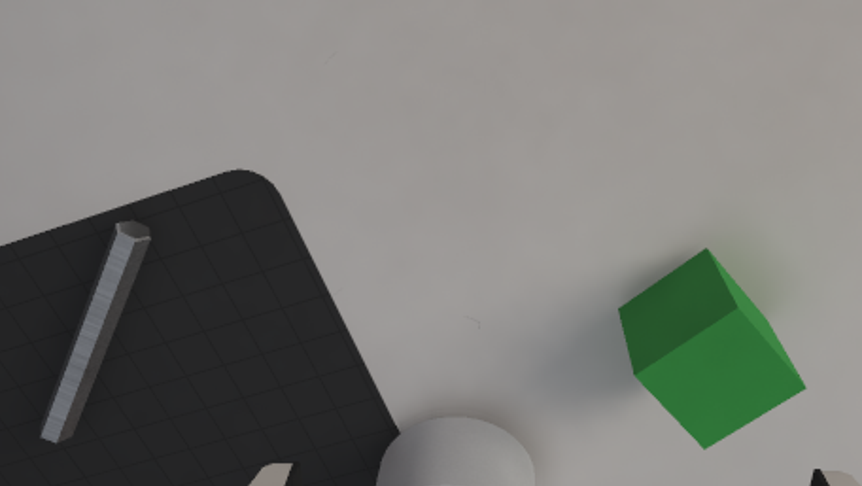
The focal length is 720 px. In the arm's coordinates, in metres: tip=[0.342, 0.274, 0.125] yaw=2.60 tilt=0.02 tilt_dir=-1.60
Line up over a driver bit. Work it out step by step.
Driver bit: pixel (95, 329)
Spot straight below the gripper: (541, 260)
Gap right in the picture ≈ -0.121 m
Gap up in the picture ≈ -0.019 m
Picture right, in the arm's axes = (cos(yaw), sin(yaw)) = (cos(2.60), sin(2.60)) = (-0.857, 0.516)
Picture up, in the arm's axes = (-sin(yaw), cos(yaw)) = (-0.516, -0.857)
Move = gap right × picture right + gap up × picture up = -0.121 × (-0.857, 0.516) + (-0.019) × (-0.516, -0.857) = (0.114, -0.046) m
New position = tip + move = (0.342, 0.274) + (0.114, -0.046) = (0.456, 0.228) m
Length of the move = √(0.114² + (-0.046)²) = 0.123 m
Lined up before the move (within 0.02 m)? 0.123 ≥ 0.02, so no
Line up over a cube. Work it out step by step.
Cube: pixel (706, 350)
Spot straight below the gripper: (541, 260)
Gap right in the picture ≈ 0.040 m
Gap up in the picture ≈ -0.008 m
Picture right, in the arm's axes = (cos(yaw), sin(yaw)) = (cos(2.60), sin(2.60)) = (-0.857, 0.516)
Picture up, in the arm's axes = (-sin(yaw), cos(yaw)) = (-0.516, -0.857)
Move = gap right × picture right + gap up × picture up = 0.040 × (-0.857, 0.516) + (-0.008) × (-0.516, -0.857) = (-0.030, 0.027) m
New position = tip + move = (0.342, 0.274) + (-0.030, 0.027) = (0.312, 0.301) m
Length of the move = √((-0.030)² + 0.027²) = 0.040 m
Lined up before the move (within 0.02 m)? 0.040 ≥ 0.02, so no
